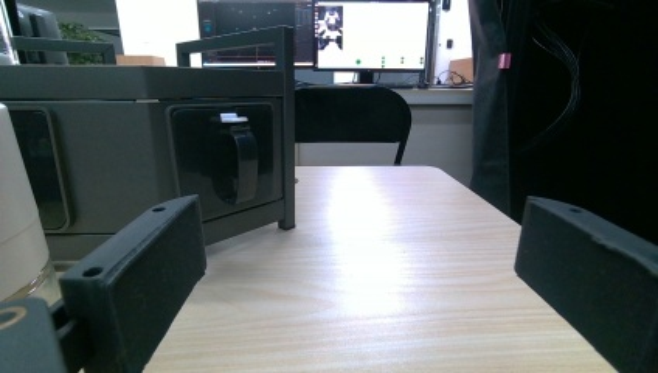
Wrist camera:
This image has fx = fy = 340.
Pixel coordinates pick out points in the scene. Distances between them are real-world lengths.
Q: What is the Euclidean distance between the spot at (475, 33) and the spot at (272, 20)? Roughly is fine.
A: 1008 mm.
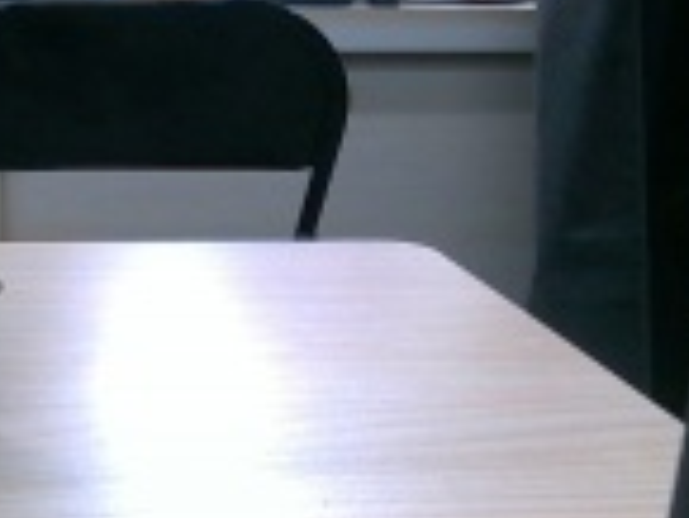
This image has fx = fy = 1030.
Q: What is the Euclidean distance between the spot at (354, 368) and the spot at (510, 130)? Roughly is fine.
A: 1419 mm.
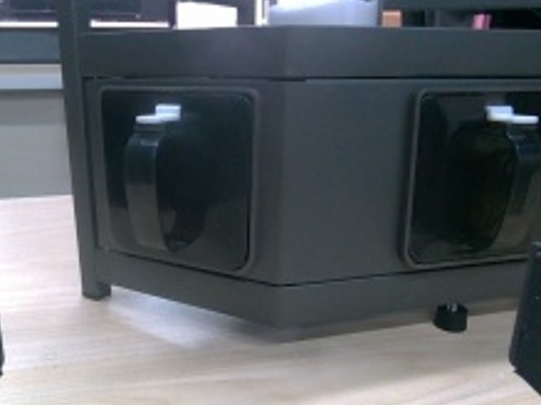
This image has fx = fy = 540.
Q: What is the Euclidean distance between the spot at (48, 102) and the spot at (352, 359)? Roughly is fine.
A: 1493 mm.
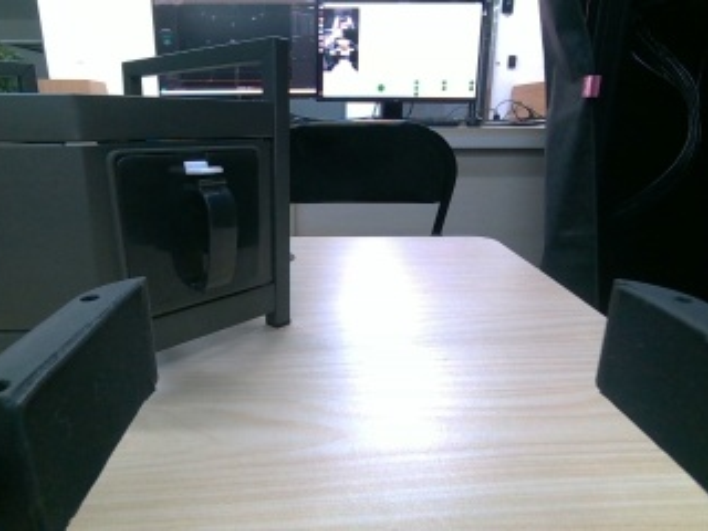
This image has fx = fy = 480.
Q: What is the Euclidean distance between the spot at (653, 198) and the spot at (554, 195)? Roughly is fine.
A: 227 mm.
